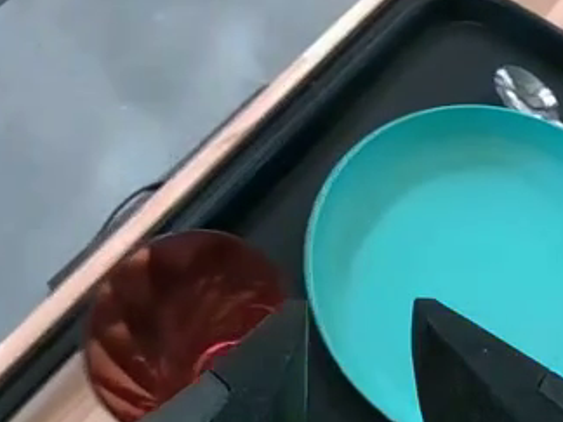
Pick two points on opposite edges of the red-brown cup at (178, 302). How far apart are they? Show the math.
Actual span ≈ 8.7 cm
Edge pixels: (89, 380), (246, 243)
Apparent span = √((246 - 89)² + (380 - 243)²) = 208 px
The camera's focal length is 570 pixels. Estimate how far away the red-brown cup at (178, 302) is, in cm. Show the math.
Distance = focal length × actual span / apparent span = 570 × 8.7 / 208 = 23.8 cm
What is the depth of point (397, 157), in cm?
42.9
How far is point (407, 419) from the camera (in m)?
0.341
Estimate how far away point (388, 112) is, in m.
0.468
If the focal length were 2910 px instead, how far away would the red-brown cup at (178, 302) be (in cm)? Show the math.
Distance = focal length × actual span / apparent span = 2910 × 8.7 / 208 = 121.7 cm
